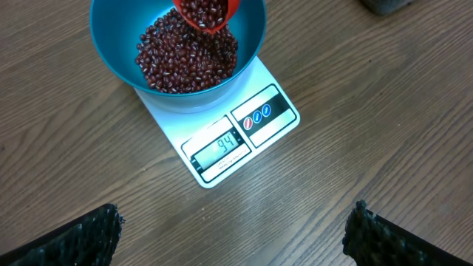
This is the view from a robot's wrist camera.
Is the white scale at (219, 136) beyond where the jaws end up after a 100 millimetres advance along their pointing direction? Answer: Yep
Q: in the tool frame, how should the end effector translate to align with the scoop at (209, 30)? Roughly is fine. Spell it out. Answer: Left by twenty-seven millimetres, then up by sixty millimetres
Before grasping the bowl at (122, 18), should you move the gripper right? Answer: Nope
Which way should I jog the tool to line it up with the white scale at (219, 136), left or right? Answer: Left
